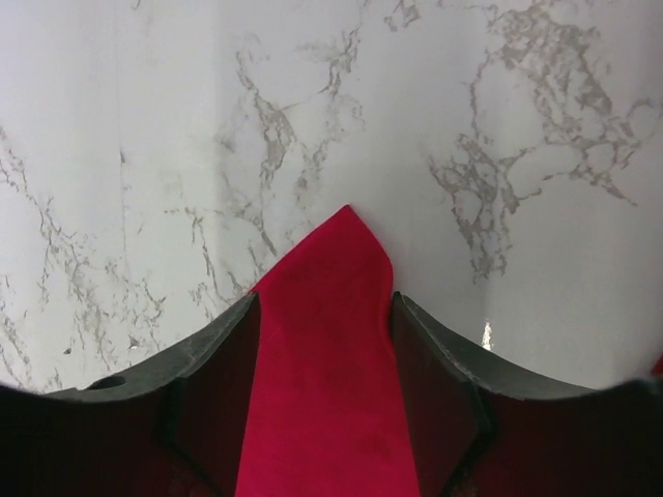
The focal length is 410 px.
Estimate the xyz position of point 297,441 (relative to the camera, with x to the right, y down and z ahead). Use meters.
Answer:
(-0.013, 0.078, 0.163)

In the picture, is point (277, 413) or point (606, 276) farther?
point (277, 413)

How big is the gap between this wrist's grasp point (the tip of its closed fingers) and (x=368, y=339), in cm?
2.2

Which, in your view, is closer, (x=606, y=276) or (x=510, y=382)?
(x=510, y=382)

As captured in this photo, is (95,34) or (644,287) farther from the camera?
(95,34)

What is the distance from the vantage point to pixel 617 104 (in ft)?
0.433

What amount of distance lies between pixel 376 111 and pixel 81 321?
0.163 metres

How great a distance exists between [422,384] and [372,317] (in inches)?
2.03

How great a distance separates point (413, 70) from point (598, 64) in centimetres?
6.0

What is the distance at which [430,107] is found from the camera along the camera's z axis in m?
0.145

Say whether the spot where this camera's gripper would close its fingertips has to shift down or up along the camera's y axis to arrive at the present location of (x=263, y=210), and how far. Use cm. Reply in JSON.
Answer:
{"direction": "up", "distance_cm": 3.6}

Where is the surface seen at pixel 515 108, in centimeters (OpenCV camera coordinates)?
(6.4, -4.9, 13.9)

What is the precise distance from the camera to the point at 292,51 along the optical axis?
0.509 ft

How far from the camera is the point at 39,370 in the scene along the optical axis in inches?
7.72

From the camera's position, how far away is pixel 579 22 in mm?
133

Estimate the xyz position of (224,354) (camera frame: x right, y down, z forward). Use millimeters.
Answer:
(-27, 26, 102)

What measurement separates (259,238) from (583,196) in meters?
0.119

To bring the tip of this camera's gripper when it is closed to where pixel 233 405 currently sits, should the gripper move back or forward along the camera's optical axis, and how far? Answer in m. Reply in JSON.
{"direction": "back", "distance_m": 0.039}

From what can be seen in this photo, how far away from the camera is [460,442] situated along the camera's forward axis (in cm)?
7.3

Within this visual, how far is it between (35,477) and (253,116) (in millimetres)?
141

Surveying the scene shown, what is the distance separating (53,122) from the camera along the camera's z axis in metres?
0.183

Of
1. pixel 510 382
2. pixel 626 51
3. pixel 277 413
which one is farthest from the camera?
pixel 277 413

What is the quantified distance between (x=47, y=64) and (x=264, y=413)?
0.182m

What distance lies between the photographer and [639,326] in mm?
136

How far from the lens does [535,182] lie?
0.139 metres

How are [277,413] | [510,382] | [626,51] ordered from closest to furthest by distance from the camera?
[510,382]
[626,51]
[277,413]

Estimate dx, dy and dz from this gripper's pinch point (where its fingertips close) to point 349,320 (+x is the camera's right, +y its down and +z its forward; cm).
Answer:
(0.9, 0.6, 0.6)
